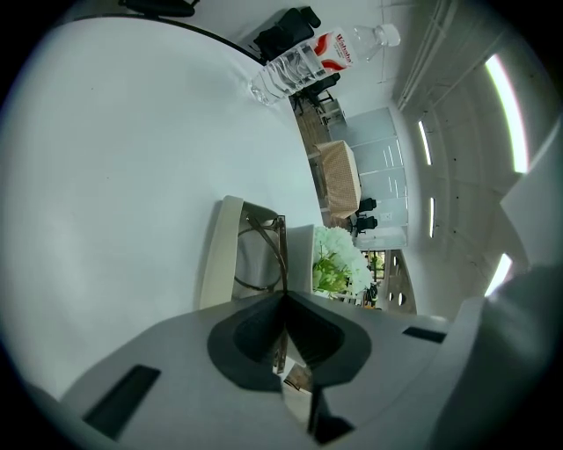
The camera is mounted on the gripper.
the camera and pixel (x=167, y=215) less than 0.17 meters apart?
Yes

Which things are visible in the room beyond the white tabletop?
White flowers, dark chairs, a cloth-covered table, ceiling lights

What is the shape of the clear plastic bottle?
The bottle is roughly cylindrical and narrows towards its neck.

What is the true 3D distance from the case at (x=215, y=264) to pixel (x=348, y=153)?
1.72 meters

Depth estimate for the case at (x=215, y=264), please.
0.10 meters

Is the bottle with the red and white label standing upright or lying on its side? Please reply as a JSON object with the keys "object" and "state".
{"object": "bottle", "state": "upright"}

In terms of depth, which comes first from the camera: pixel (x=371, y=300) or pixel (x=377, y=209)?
Pixel (x=371, y=300)

